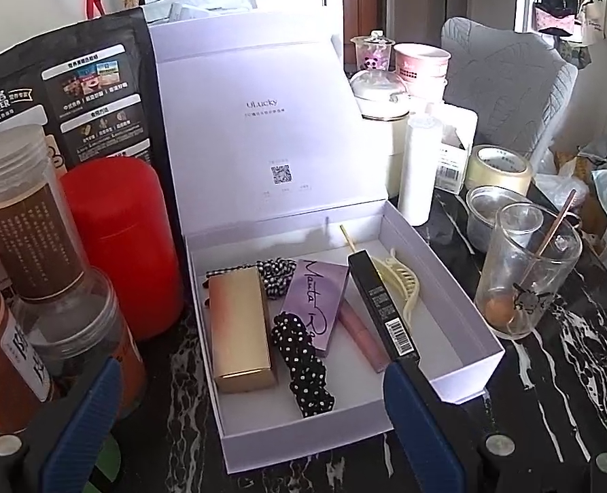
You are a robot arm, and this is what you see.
Question: Point to a gold box, then give the depth in cm. (Use 'NOT_FOUND' if it's out of view.)
Answer: (241, 332), 31.8 centimetres

Question: Locate the open lavender box with one point. (Use 'NOT_FOUND' if it's out of view.)
Answer: (305, 444)

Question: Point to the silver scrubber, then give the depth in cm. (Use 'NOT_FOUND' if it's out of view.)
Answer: NOT_FOUND

Question: Find a black carton. Give the pixel, then the depth in cm. (Use 'NOT_FOUND' if it's out of view.)
Answer: (383, 304), 35.1 centimetres

